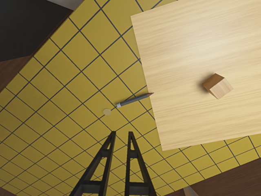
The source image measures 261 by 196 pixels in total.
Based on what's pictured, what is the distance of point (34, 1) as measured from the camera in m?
0.533

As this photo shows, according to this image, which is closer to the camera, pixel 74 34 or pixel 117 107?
pixel 74 34

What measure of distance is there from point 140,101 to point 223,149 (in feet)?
0.875

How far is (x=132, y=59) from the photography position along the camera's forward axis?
25.7 centimetres

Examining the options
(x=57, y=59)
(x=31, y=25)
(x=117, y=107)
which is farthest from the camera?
(x=31, y=25)

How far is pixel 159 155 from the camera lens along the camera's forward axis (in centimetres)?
36.9

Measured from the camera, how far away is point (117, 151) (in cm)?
36.7

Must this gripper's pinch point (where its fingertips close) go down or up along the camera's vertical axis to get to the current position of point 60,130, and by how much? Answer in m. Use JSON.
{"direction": "down", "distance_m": 0.046}

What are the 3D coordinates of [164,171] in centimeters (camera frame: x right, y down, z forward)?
(10.1, 22.1, 39.9)

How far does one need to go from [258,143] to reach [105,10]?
1.539 feet

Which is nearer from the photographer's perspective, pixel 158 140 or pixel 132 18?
pixel 132 18

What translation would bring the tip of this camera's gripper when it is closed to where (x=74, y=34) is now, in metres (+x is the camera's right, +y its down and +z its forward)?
(-0.094, -0.151, 0.102)

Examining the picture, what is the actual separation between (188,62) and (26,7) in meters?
0.660

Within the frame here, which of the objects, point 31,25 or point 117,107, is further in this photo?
point 31,25

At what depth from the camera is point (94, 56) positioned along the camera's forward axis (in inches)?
10.13

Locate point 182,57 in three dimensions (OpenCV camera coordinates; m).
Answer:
(0.100, -0.077, 0.253)

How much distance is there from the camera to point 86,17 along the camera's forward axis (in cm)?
22.9

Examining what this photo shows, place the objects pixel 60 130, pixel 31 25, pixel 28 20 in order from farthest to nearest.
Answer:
pixel 31 25
pixel 28 20
pixel 60 130

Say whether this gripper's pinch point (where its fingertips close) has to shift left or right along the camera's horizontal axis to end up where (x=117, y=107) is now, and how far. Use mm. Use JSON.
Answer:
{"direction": "left", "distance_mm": 22}

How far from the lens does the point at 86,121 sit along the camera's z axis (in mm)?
325

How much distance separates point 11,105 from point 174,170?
460mm

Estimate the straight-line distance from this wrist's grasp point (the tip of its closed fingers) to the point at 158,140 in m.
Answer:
0.234

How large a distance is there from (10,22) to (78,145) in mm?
575

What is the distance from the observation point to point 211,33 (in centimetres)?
23.5

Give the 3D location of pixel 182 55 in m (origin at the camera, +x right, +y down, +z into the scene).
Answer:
(0.099, -0.081, 0.251)

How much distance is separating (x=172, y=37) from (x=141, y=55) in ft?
0.203

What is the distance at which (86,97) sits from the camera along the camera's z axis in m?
0.296
